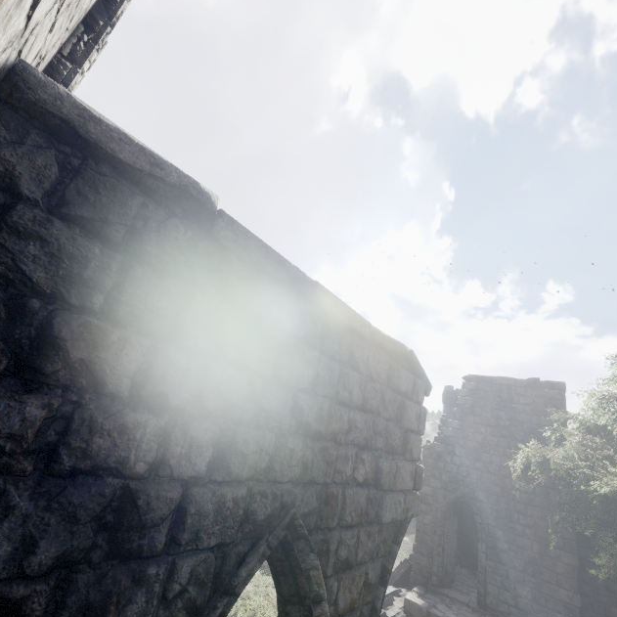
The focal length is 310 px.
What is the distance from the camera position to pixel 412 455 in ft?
15.6

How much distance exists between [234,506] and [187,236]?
2039 mm

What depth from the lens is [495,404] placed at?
1546cm

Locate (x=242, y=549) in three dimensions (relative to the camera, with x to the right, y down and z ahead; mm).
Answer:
(-504, 1847, 2408)

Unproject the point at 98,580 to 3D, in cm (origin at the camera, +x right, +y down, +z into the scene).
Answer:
(-114, 147, 169)

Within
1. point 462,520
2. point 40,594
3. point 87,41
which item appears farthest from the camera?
point 462,520

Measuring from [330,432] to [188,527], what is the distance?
1616mm

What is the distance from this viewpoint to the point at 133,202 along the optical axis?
1.94 m

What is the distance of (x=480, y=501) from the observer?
46.8 ft

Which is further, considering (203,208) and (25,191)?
(203,208)

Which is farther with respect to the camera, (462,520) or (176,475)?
(462,520)

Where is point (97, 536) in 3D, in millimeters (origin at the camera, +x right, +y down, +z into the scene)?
(-1147, 1236, 1702)

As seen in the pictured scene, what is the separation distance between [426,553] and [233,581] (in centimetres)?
1662

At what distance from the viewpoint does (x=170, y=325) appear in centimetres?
208

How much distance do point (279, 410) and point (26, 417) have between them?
5.65 feet

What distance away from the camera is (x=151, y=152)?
6.60 ft

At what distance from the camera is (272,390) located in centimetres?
273

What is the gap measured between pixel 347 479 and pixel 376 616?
5.67 ft

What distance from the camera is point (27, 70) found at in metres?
1.56

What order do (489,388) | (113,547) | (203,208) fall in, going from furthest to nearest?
(489,388)
(203,208)
(113,547)

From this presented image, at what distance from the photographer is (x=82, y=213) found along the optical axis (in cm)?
173

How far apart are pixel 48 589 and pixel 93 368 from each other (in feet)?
3.50
